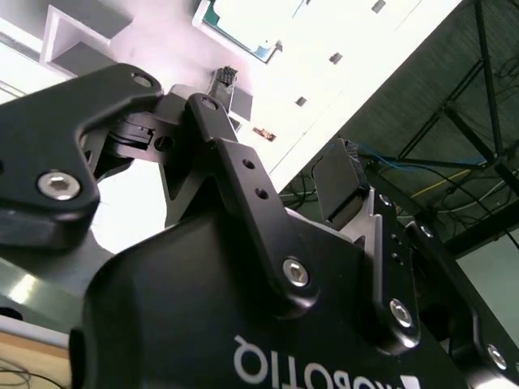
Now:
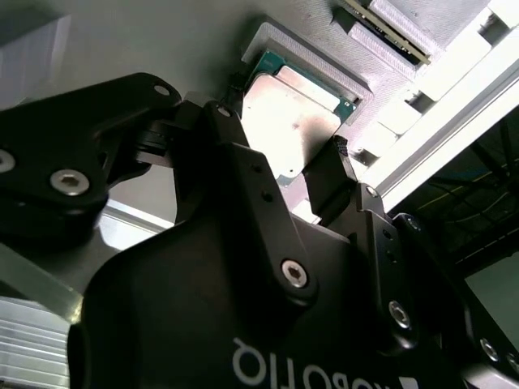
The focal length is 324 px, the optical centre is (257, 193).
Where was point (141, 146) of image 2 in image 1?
on the gripper
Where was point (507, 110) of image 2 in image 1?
[444, 12]
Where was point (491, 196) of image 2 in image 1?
[485, 186]
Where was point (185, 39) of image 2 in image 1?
out of view
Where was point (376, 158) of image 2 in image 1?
[341, 57]
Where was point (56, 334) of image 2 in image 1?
hidden
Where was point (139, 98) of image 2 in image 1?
on the gripper
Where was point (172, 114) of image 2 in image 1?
on the gripper
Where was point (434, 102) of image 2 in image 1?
[385, 3]
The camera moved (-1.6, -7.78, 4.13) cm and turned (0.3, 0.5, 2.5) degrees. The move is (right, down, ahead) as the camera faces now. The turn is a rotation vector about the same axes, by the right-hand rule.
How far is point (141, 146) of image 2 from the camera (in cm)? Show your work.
In image 1: it moves with the camera, so can't triangulate
Estimated depth ~ 10.9 cm
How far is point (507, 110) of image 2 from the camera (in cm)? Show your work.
In image 1: (444, 12)
Lens distortion: small
Without the rotation = (444, 12) rotated by (-0.3, -0.5, -2.5) degrees = (432, 7)
Disparity in y = 7 - 110 = -103 px
Pixels from centre = 7 - 193 = -186 px
Depth = (focal length * move down - pixels from centre * move ahead) / disparity = (324 * (-7.78) - (-186) * 4.13) / (-103) = (-2520.72 - (-768.18)) / (-103) = -1752.54 / (-103) = 17.0 cm
